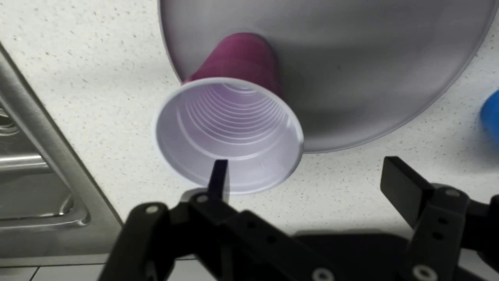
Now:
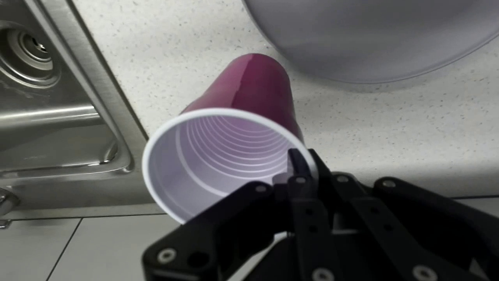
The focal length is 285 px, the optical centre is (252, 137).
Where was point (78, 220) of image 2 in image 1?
[35, 269]
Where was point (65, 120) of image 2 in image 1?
[26, 167]
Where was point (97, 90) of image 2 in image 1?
[49, 152]
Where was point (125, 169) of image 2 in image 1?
[81, 222]
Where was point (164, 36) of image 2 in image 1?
[112, 107]
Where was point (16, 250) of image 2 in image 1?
out of view
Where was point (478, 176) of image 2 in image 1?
hidden
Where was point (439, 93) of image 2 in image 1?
[375, 158]
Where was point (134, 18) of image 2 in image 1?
[82, 92]
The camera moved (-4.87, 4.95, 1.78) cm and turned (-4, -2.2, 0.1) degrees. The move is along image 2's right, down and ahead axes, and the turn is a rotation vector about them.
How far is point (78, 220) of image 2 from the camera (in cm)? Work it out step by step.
Same point in image 1: (35, 269)
Lens distortion: small
With the camera's turn undone = (35, 269) rotated by (4, 2.2, -0.1) degrees = (58, 243)
Disparity in y = 243 - 220 = 23 px
Pixels from centre = 243 - 137 = 106 px
Depth = (focal length * move down - pixels from centre * move ahead) / disparity = (285 * 4.95 - 106 * 1.78) / 23 = (1410.75 - 188.68) / 23 = 1222.07 / 23 = 53.1 cm
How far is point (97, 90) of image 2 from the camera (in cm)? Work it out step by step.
Same point in image 1: (49, 152)
Lens distortion: small
With the camera's turn undone = (49, 152) rotated by (4, 2.2, -0.1) degrees = (65, 132)
Disparity in y = 132 - 90 = 42 px
Pixels from centre = 132 - 137 = -5 px
Depth = (focal length * move down - pixels from centre * move ahead) / disparity = (285 * 4.95 - (-5) * 1.78) / 42 = (1410.75 - (-8.9)) / 42 = 1419.65 / 42 = 33.8 cm
